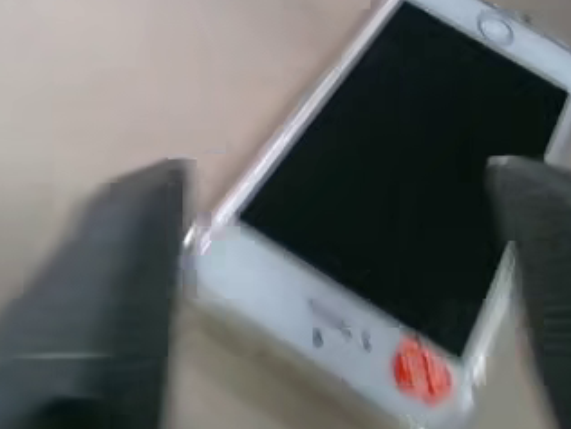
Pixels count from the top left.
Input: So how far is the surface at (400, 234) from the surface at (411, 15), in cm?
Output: 6.6
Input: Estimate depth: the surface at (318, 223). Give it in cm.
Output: 13.8
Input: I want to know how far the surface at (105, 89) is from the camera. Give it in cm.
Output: 14.2
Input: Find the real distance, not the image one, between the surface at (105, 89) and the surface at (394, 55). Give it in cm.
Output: 6.9
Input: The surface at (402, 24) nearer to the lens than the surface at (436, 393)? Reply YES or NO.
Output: NO
